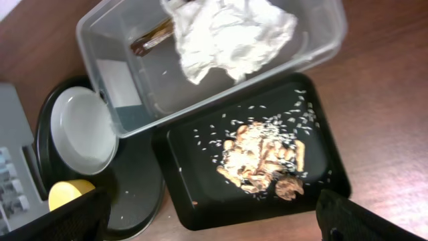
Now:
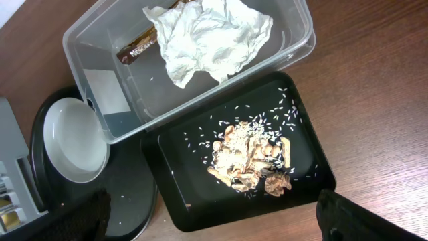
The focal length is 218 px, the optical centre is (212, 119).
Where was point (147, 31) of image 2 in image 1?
[163, 23]
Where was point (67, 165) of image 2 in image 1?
[73, 155]
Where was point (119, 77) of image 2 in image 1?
[131, 69]
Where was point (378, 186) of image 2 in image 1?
[393, 196]
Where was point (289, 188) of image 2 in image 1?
[301, 192]
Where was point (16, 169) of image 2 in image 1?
[20, 157]
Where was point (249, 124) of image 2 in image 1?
[263, 125]
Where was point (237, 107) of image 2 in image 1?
[251, 107]
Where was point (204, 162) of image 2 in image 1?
[214, 161]
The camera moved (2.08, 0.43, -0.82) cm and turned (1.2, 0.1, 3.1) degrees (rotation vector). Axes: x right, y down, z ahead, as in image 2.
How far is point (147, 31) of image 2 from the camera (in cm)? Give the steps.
Match in image 1: (163, 23)
Lens distortion: small
With the camera's turn undone = (163, 23) rotated by (-1.2, -0.1, -3.1) degrees = (158, 31)
Parallax in x = 158 - 147 = 11 px
Pixels from centre = 158 - 212 = -54 px
Depth = (focal length * move right - pixels from centre * move ahead) / parallax = (218 * 2.08 - (-54) * (-0.82)) / 11 = (453.44 - 44.28) / 11 = 409.16 / 11 = 37.2 cm
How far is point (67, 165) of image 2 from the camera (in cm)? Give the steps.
Match in image 1: (73, 155)
Lens distortion: small
With the camera's turn undone = (73, 155) rotated by (-1.2, -0.1, -3.1) degrees = (74, 167)
Parallax in x = 74 - 67 = 7 px, too small to triangulate
Estimated depth: about 49.7 cm
